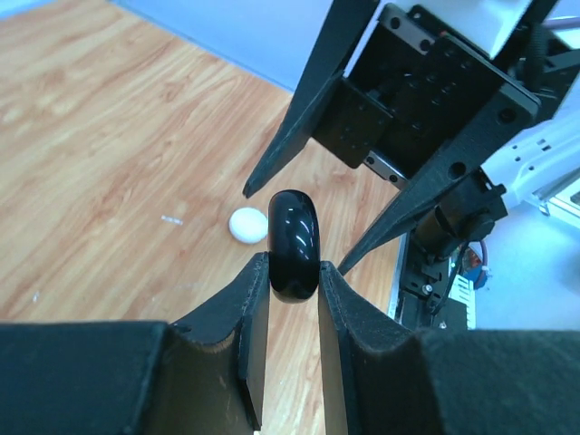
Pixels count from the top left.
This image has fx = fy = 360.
pixel x=503, y=252 distance from pixel x=320, y=37 (m): 0.564
pixel x=419, y=39 depth estimate (m): 0.183
foreground pick, pixel x=81, y=106 vs pixel x=320, y=37: pixel x=320, y=37
pixel x=101, y=419 ↔ pixel x=81, y=106 distance (m): 0.574
depth order pixel x=463, y=291 vs pixel x=101, y=419 - farther: pixel x=463, y=291
pixel x=503, y=252 minus pixel x=193, y=222 depth (m): 0.163
d(pixel x=193, y=222, pixel x=463, y=291) (m): 0.396
